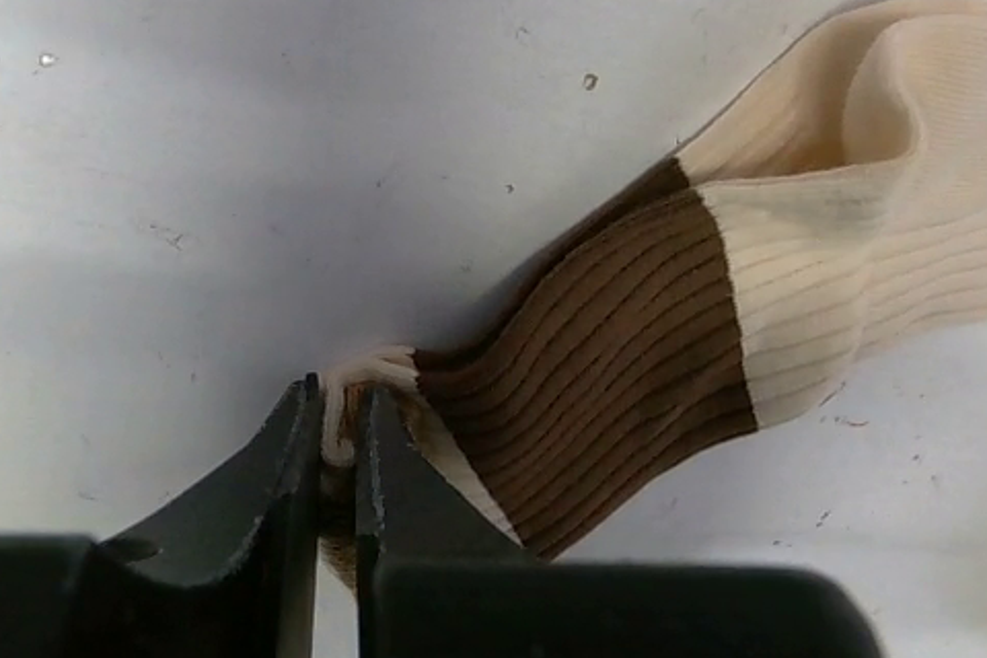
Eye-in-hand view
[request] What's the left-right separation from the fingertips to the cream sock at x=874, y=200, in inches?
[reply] right by 4.1 in
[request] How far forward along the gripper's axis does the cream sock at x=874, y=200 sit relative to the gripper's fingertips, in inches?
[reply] approx. 1.5 in
